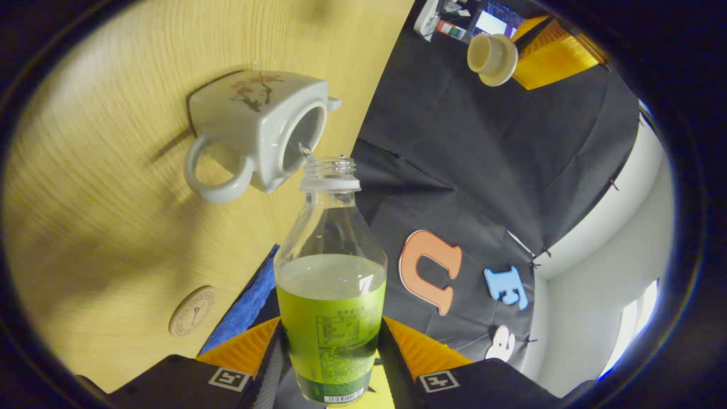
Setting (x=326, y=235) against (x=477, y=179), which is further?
(x=477, y=179)

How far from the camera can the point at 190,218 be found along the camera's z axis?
0.16 metres

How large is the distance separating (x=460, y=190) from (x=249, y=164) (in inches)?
45.30

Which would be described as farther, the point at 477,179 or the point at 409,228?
the point at 477,179

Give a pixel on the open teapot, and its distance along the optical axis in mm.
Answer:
[260, 138], 88 mm

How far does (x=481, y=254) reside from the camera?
39.09 inches

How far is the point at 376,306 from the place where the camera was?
0.10 meters

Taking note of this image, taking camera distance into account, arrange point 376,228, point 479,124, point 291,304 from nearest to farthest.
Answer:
point 291,304 < point 376,228 < point 479,124

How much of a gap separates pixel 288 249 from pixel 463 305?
0.92 meters

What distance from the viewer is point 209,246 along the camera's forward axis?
213 mm

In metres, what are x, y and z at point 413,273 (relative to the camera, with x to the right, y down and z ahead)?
(0.182, 0.271, 0.753)

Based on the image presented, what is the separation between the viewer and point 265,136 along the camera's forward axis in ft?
0.29

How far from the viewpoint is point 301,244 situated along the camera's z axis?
0.10 meters

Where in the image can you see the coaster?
(192, 310)

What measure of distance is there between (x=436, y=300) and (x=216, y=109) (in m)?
0.85

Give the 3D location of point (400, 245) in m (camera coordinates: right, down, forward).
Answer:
(0.138, 0.164, 0.799)

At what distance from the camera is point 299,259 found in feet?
0.32

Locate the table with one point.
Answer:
(115,244)

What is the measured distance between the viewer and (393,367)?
0.08 metres

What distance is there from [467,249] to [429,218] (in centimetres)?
26.7
